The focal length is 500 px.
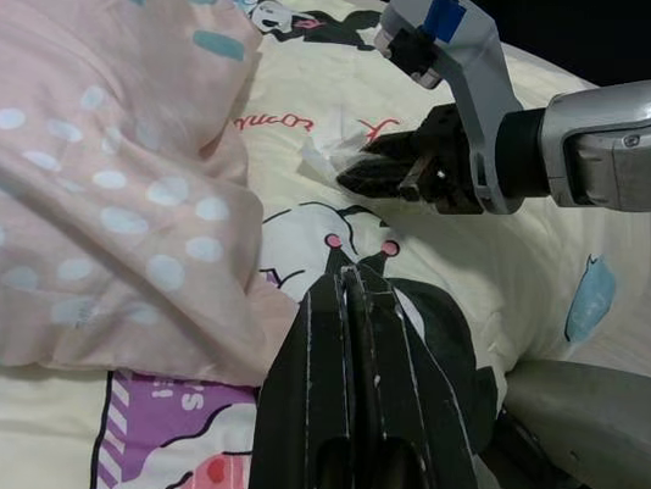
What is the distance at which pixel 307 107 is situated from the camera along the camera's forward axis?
0.43 meters

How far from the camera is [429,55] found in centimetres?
24.0

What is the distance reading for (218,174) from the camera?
26.2 centimetres

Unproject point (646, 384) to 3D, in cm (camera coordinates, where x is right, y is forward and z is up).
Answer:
(20.9, 33.2, -9.1)

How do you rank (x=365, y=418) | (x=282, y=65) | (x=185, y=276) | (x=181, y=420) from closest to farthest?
(x=365, y=418) → (x=185, y=276) → (x=181, y=420) → (x=282, y=65)

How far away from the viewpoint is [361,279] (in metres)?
0.09

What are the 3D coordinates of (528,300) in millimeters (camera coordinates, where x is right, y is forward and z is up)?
(144, 358, -40)

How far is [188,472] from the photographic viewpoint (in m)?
0.20

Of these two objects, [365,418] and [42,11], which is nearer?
[365,418]

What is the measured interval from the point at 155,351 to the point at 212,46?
0.29 m

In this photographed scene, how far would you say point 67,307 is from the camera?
19.4 cm

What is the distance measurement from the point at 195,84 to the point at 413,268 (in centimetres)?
19.0

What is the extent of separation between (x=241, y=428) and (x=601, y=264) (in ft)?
1.12

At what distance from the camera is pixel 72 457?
202mm

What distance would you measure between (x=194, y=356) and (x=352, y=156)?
187 mm

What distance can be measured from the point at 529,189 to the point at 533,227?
11.1 cm

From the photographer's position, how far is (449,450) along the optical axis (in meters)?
0.07

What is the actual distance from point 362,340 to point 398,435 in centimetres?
1.7

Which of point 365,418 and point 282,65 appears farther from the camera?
point 282,65

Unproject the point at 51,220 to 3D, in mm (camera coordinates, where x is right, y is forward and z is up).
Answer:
(-104, 185, 9)

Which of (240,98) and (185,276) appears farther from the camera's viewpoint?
(240,98)

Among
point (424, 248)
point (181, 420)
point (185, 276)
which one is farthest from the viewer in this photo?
point (424, 248)

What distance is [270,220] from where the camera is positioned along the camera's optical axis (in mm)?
310
